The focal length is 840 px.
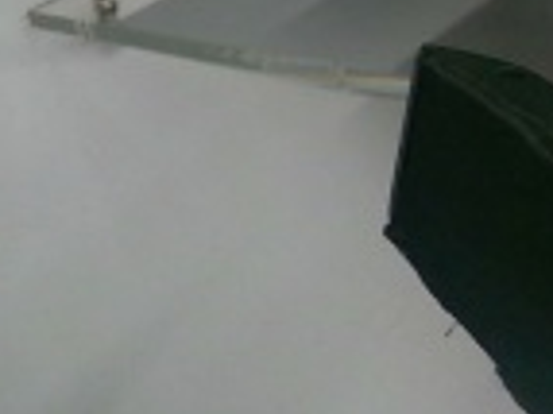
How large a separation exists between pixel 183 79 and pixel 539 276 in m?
0.154

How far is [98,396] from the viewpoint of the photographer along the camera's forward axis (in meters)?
0.169

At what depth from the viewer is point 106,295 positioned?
18.3cm

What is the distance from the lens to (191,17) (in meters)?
0.238

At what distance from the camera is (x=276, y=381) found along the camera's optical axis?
0.187 metres

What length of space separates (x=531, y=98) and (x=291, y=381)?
10.7 centimetres

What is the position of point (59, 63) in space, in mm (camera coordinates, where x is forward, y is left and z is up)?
(216, 57, 38)

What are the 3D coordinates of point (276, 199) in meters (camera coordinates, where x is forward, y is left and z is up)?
(0.217, 0.001, 0.002)

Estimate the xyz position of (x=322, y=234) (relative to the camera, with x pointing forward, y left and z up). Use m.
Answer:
(0.216, -0.010, -0.006)

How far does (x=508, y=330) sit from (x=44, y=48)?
6.27 inches

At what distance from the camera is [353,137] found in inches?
9.43

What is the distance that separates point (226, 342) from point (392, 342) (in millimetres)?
40

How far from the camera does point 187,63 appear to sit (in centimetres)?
23.3

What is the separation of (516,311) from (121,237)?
115mm

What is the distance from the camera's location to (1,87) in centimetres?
20.4

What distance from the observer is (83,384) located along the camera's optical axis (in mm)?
169

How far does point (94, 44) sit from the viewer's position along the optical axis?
22.5 centimetres

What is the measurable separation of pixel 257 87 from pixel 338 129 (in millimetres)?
25
